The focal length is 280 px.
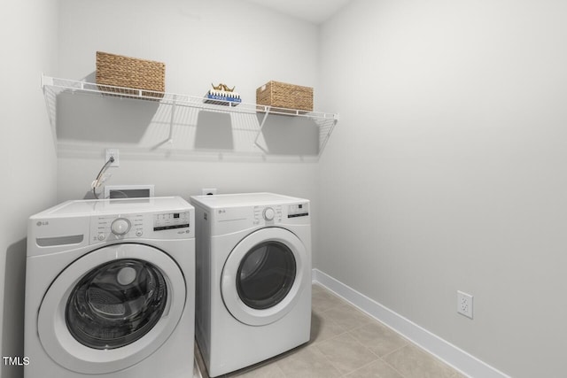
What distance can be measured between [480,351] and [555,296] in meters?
0.47

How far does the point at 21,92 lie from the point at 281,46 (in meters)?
1.83

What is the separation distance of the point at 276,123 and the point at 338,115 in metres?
0.53

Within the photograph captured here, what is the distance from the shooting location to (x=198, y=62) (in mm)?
2057

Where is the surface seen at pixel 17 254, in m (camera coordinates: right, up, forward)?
(-1.11, -0.27, 1.18)

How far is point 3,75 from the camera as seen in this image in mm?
1005

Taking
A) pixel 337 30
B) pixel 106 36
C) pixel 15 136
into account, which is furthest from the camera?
pixel 337 30

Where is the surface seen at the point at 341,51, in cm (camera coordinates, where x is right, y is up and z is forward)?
(48, 114, 233)

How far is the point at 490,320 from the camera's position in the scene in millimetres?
1380

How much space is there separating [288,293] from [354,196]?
3.16 ft

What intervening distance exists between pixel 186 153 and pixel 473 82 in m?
1.79

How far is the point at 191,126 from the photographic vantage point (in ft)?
6.71

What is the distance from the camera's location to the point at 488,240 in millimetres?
1380

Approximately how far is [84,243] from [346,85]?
2.04 metres

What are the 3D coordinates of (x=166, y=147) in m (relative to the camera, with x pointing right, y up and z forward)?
(-0.82, 0.29, 1.97)

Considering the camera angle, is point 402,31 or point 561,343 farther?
point 402,31

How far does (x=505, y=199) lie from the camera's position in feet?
4.30

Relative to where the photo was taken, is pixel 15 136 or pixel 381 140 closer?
pixel 15 136

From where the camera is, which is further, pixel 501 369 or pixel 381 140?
pixel 381 140

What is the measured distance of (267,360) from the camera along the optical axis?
1588 millimetres

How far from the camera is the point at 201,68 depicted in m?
2.07

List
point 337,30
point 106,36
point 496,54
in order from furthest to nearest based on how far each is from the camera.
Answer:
point 337,30, point 106,36, point 496,54

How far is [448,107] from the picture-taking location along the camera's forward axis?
1543 millimetres
